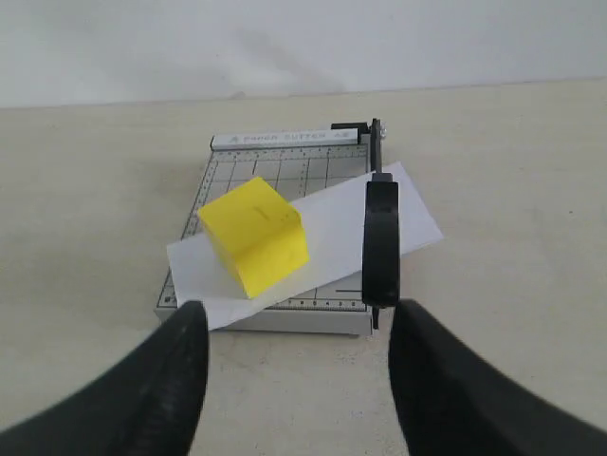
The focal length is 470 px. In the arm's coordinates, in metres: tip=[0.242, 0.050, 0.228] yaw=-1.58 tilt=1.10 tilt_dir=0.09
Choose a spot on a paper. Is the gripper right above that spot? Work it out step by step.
Paper: at (332, 213)
Spot straight below the gripper: below the picture
Error right in the picture: about -0.005 m
Error up in the picture: about 0.221 m
Picture right, in the arm's axes = (cos(yaw), sin(yaw)) = (cos(-1.58), sin(-1.58)) = (-0.009, -1.000)
Picture up, in the arm's axes = (-sin(yaw), cos(yaw)) = (1.000, -0.009)
Move = error right * picture right + error up * picture up = -0.005 * (-0.009, -1.000) + 0.221 * (1.000, -0.009) = (0.221, 0.003) m
New position = tip + move = (0.242, 0.050) + (0.221, 0.003) = (0.463, 0.053) m
Distance to move = sqrt(0.221^2 + 0.003^2) = 0.221 m
Lined up (within 0.02 m)? 0.221 >= 0.02, so no
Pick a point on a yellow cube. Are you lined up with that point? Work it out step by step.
Yellow cube: at (253, 228)
Spot straight below the gripper: below the picture
Error right in the picture: about -0.059 m
Error up in the picture: about 0.162 m
Picture right, in the arm's axes = (cos(yaw), sin(yaw)) = (cos(-1.58), sin(-1.58)) = (-0.009, -1.000)
Picture up, in the arm's axes = (-sin(yaw), cos(yaw)) = (1.000, -0.009)
Move = error right * picture right + error up * picture up = -0.059 * (-0.009, -1.000) + 0.162 * (1.000, -0.009) = (0.163, 0.058) m
New position = tip + move = (0.242, 0.050) + (0.163, 0.058) = (0.405, 0.108) m
Distance to move = sqrt(0.163^2 + 0.058^2) = 0.173 m
Lined up (within 0.02 m)? 0.173 >= 0.02, so no
